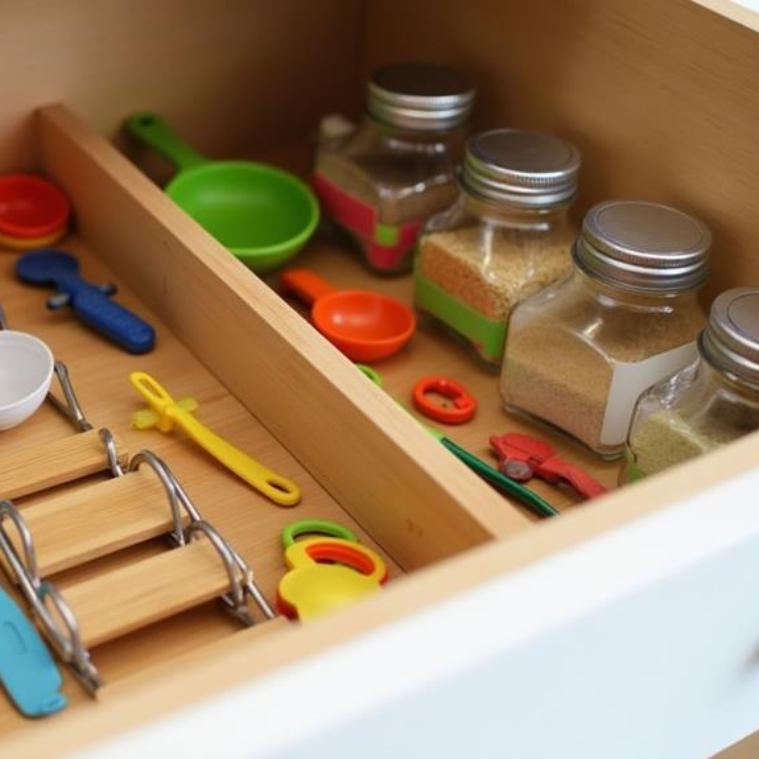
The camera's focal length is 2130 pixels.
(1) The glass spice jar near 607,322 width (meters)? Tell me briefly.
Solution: The glass spice jar near 607,322: about 0.055 metres.
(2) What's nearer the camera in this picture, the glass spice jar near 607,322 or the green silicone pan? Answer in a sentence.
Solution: It looks like the glass spice jar is nearer.
